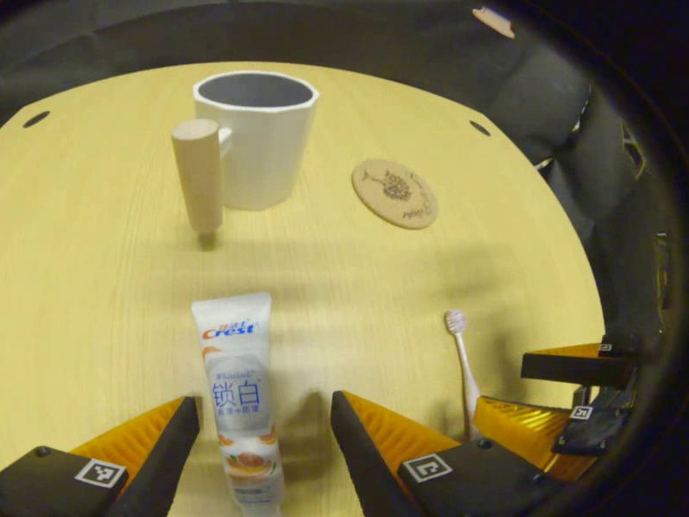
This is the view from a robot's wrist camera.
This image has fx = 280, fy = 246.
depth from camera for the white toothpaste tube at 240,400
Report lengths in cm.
I'd say 11.6 cm.
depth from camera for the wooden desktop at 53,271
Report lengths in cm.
I'd say 12.5 cm.
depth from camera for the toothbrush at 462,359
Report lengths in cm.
I'd say 19.9 cm.
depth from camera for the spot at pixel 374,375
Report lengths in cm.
I'd say 17.2 cm.
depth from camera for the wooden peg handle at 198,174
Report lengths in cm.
I'd say 11.4 cm.
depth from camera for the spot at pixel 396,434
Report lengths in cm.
I'd say 9.6 cm.
